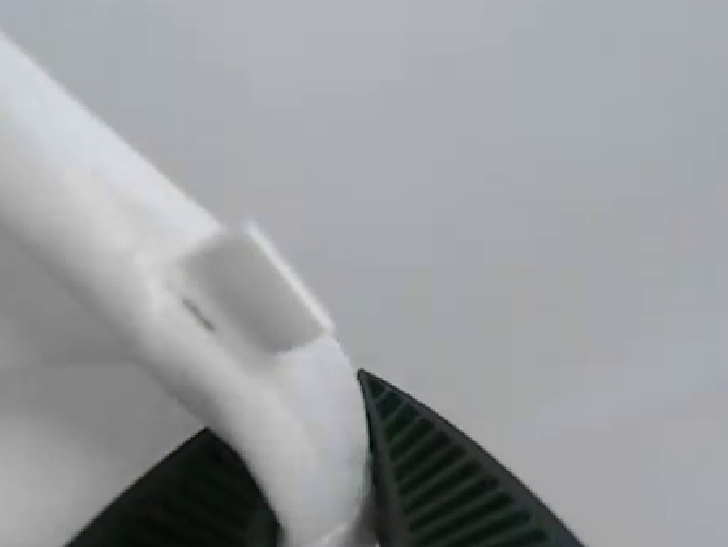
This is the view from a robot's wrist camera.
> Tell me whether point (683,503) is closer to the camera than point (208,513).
nope
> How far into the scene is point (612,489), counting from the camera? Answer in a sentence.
I'd say 0.303 meters.
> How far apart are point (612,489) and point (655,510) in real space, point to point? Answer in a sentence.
They're about 0.022 meters apart.
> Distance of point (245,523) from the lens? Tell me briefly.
About 0.096 meters from the camera.
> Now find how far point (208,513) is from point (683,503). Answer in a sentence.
That's roughly 0.269 meters.
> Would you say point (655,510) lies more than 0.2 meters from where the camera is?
yep
